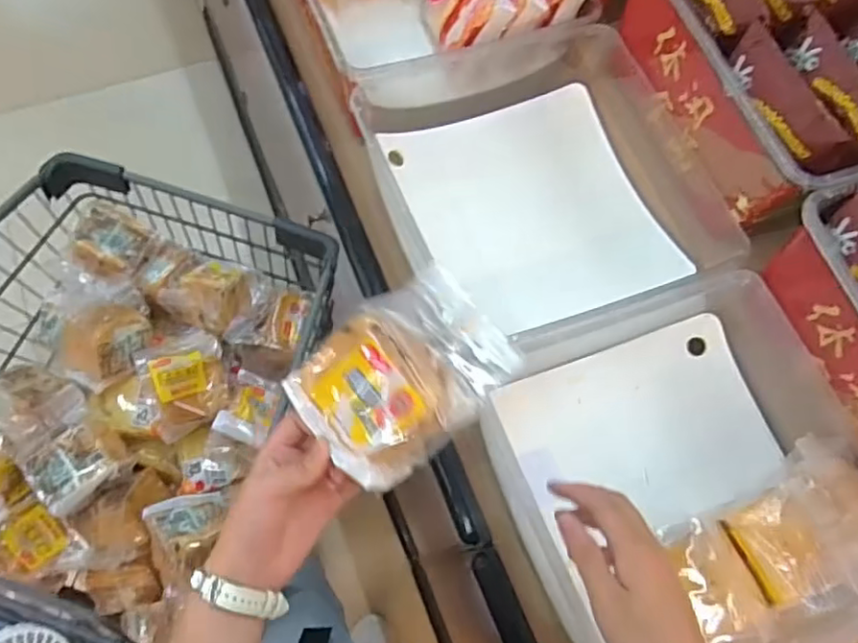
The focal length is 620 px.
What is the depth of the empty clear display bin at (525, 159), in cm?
64.8
